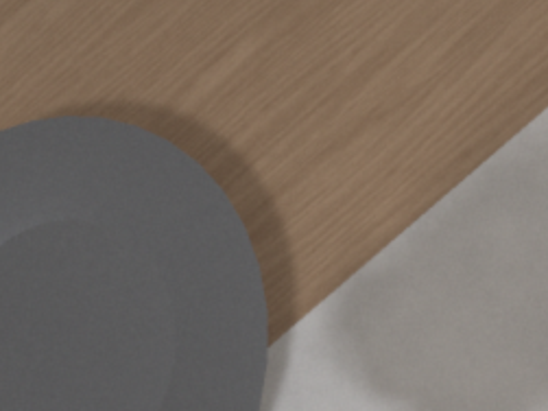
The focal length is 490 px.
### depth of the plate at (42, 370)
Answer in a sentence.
I'd say 20.3 cm.

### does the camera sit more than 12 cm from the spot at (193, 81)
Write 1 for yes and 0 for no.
1

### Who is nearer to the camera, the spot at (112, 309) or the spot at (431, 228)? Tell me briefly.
The spot at (431, 228), it seems.

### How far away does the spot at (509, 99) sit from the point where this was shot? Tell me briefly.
Roughly 18.3 cm.

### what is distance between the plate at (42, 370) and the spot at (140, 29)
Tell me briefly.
Roughly 15.5 cm.

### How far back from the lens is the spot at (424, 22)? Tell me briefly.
Close to 20.4 cm.

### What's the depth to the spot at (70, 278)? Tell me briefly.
Depth: 21.2 cm.

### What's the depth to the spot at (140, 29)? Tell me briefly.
About 24.9 cm.

